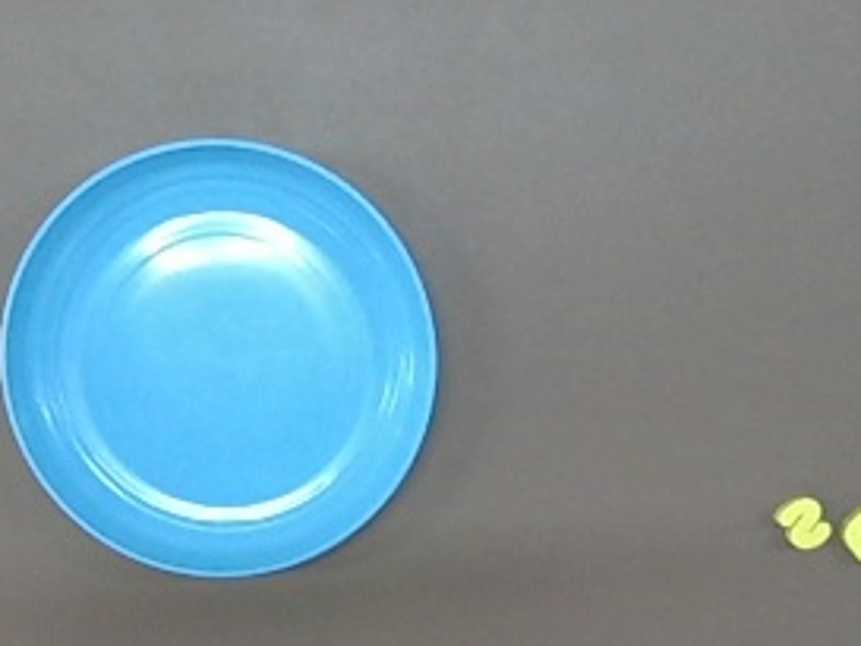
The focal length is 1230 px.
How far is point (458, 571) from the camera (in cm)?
58.8
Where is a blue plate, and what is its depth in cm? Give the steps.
Location: (219, 313)
Edge pixels: (217, 140), (217, 575)
Size in the image = 575 - 140 = 435 px
Real size ≈ 19.6 cm
Distance = focal length × real size / size in the image = 1230 × 19.6 / 435 = 55.4 cm
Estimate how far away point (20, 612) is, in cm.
59.7
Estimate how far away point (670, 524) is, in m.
0.582
